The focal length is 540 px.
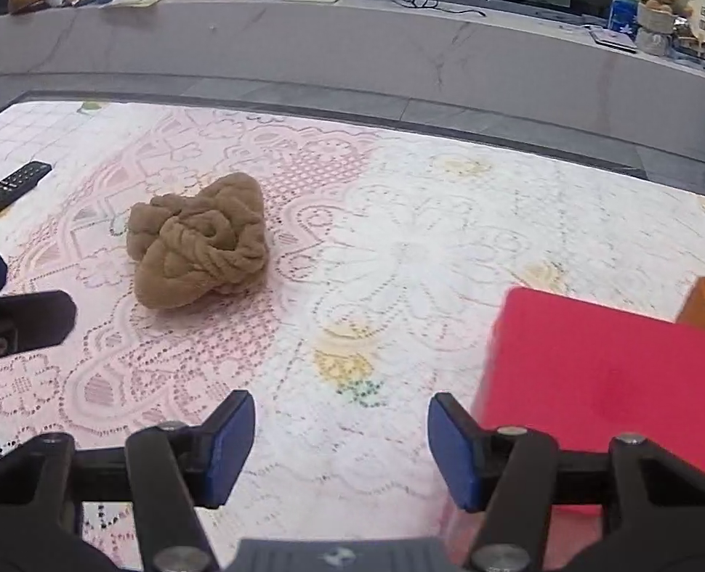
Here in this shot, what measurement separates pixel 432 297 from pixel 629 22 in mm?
1691

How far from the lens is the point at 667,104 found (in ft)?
4.84

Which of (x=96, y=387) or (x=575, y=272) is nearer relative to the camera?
(x=96, y=387)

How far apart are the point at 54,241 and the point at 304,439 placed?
0.32m

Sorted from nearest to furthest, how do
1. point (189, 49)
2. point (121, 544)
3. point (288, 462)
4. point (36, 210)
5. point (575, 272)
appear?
point (121, 544) < point (288, 462) < point (575, 272) < point (36, 210) < point (189, 49)

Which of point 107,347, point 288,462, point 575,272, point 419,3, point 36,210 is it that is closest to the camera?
point 288,462

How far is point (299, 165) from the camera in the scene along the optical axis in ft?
1.87

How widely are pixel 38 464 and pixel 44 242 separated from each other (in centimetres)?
45.8

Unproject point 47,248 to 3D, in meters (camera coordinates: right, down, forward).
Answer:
(-0.284, -0.034, 0.451)

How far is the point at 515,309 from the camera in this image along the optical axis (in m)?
0.24

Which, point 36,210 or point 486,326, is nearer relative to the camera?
point 486,326

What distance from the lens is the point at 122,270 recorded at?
0.43m

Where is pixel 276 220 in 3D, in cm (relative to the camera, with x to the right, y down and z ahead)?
(-6.9, -6.0, 49.0)

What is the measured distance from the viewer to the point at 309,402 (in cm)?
34.4

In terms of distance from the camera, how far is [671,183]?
4.709 ft

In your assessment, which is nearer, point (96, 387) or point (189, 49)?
point (96, 387)

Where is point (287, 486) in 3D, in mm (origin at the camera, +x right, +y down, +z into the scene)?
(-37, 115, 297)

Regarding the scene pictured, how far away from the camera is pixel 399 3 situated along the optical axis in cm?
162.6

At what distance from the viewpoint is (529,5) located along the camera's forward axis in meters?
1.68

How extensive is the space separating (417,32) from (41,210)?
1.41m

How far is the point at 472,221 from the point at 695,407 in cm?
32.3

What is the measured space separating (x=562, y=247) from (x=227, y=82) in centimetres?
161.3

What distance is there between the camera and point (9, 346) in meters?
0.13
